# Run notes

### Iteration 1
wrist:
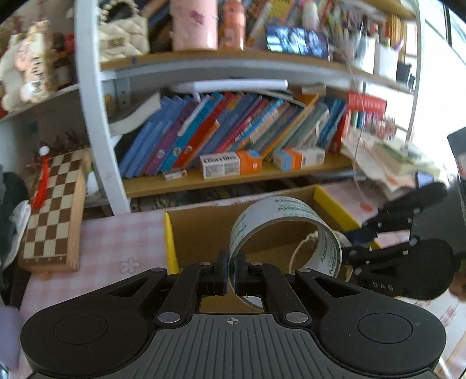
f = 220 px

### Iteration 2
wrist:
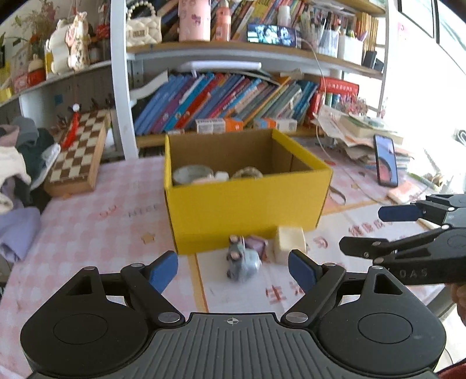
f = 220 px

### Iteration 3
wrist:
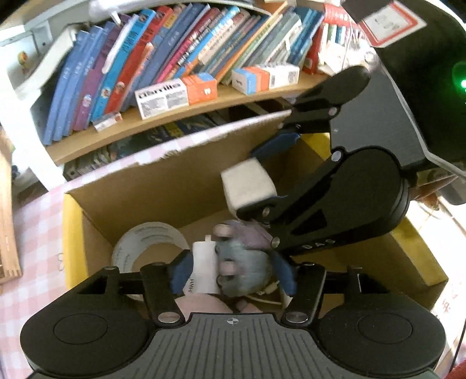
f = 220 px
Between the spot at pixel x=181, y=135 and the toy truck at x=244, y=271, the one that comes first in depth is the toy truck at x=244, y=271.
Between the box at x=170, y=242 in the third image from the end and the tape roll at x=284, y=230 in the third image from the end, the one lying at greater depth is the tape roll.
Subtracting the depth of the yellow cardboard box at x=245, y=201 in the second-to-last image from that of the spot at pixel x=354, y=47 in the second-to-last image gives 9.5in.
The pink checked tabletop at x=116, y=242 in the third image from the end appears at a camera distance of 15.2in.
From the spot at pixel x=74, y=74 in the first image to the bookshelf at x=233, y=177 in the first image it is 18.7in.
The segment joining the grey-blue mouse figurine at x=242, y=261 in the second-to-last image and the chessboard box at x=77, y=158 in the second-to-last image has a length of 18.8in.
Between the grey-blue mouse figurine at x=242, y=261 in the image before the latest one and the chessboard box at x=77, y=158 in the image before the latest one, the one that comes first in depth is the grey-blue mouse figurine.
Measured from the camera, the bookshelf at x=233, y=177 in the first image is 20.4in away.
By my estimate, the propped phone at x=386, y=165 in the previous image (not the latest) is 20.3in from the camera.
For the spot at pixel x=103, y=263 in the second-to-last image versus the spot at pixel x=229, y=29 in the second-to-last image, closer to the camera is the spot at pixel x=103, y=263 in the second-to-last image.
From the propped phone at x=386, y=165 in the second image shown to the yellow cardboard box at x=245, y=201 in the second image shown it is 19.7in.
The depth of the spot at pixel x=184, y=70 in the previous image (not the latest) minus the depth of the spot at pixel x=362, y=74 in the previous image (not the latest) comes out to -5.9in.
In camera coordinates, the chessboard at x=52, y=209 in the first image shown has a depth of 12.6in.
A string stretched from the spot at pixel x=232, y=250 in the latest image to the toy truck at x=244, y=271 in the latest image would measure 0.7in.
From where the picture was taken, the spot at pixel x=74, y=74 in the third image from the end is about 13.4in away.
